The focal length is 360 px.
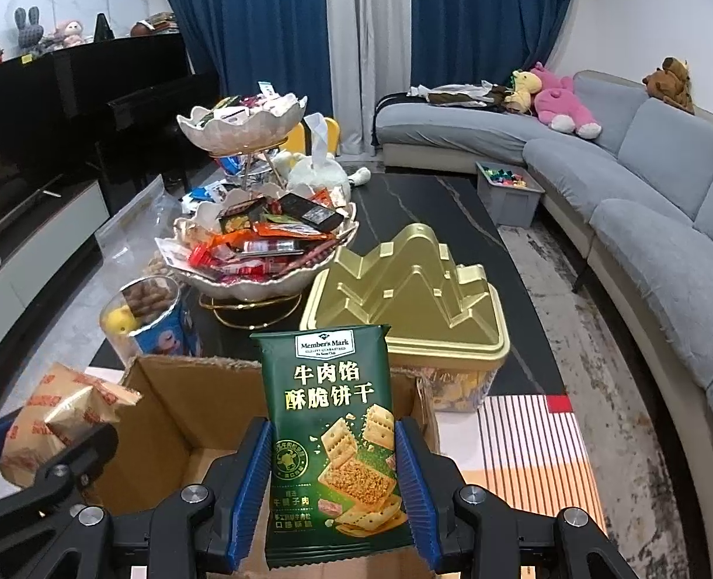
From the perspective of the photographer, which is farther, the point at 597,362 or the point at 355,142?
the point at 355,142

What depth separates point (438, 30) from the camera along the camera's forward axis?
192.6cm

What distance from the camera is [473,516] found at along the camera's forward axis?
0.213 ft

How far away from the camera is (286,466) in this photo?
10.6 cm

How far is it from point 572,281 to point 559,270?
7.5cm

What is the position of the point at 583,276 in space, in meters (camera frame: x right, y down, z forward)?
(0.858, -0.070, 1.172)

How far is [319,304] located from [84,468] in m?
0.273

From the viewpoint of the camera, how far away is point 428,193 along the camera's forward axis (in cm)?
85.8

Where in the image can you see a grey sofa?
(678,254)

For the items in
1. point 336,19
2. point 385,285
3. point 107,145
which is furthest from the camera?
point 336,19

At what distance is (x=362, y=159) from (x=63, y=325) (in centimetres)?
195.3

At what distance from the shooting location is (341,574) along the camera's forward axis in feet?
0.769

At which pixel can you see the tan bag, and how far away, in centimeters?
(58, 418), 10.8 centimeters

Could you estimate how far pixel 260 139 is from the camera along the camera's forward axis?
456 mm

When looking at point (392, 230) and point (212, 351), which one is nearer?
point (212, 351)

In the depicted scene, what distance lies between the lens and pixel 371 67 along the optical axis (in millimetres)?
2061

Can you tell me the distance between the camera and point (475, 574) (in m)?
0.048

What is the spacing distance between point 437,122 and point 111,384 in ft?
5.805

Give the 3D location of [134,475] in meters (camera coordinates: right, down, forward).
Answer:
(-0.180, 0.147, 0.222)
